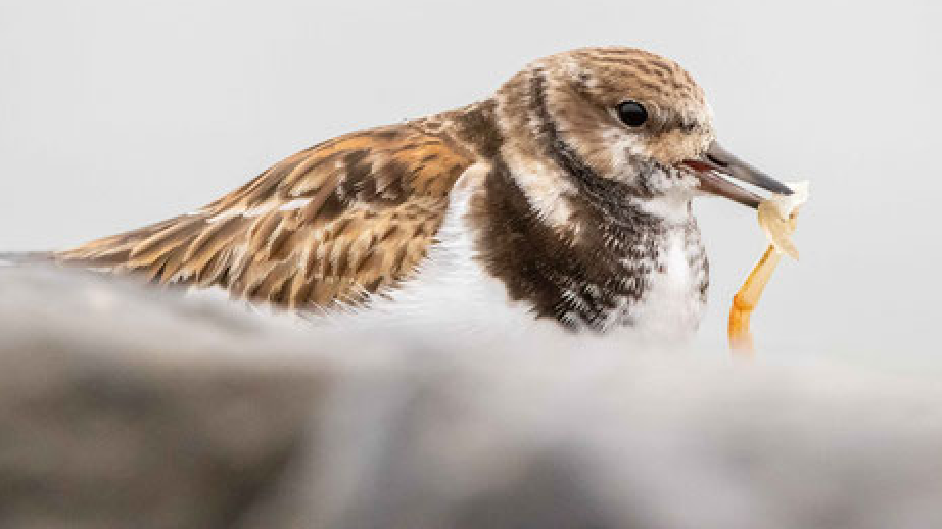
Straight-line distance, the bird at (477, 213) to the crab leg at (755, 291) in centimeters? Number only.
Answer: 6
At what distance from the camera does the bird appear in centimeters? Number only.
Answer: 45
